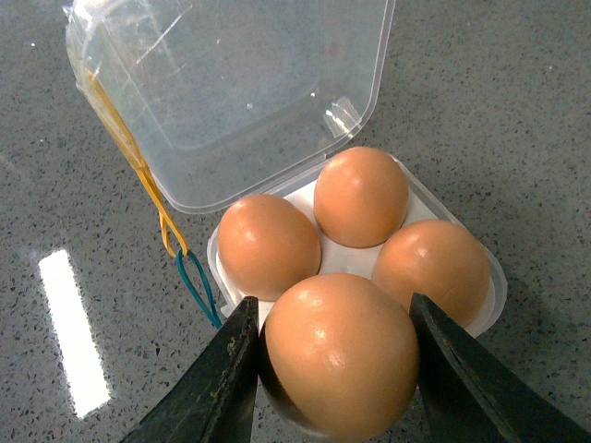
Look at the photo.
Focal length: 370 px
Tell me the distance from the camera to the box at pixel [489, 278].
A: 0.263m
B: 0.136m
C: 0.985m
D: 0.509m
B
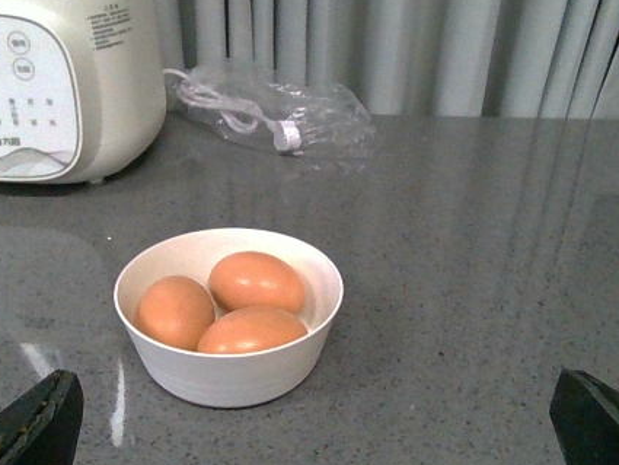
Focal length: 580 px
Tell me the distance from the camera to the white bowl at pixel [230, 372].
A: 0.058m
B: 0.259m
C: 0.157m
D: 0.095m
B
